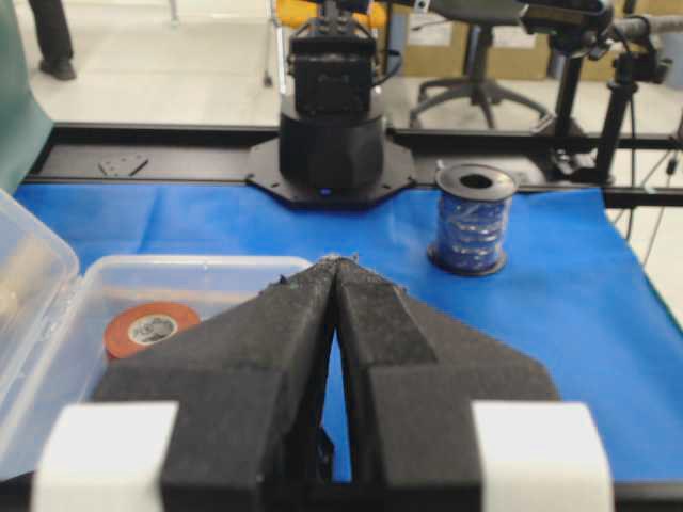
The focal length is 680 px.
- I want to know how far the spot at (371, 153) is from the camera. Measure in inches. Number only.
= 28.0
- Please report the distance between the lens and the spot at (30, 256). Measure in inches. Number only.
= 18.8
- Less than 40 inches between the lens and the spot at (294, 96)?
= yes
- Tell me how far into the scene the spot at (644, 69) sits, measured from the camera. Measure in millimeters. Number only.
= 775
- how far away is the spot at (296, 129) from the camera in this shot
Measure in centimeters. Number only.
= 69.5
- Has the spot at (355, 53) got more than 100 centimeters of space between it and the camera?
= no
